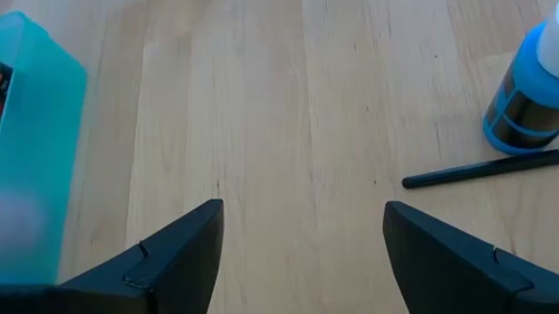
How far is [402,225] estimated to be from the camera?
94 mm

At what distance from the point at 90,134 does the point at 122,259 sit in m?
0.268

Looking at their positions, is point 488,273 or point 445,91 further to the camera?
point 445,91

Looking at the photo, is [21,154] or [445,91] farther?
[21,154]

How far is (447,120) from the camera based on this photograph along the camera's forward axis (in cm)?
21.2

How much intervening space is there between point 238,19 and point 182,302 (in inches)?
9.91

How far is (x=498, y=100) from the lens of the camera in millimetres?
172

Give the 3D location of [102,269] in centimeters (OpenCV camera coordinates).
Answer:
(-3.1, 2.0, 6.3)

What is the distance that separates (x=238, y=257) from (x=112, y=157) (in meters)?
0.135

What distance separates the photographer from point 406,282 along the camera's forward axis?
0.092m

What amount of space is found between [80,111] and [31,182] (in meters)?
0.079

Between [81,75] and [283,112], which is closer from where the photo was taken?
[283,112]

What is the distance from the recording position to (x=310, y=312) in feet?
0.675

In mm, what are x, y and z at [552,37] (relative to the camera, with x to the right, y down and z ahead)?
(89, -39, 120)

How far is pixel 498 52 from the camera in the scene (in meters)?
0.214

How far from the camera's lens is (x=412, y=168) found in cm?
21.1

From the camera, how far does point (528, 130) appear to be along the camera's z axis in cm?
16.4
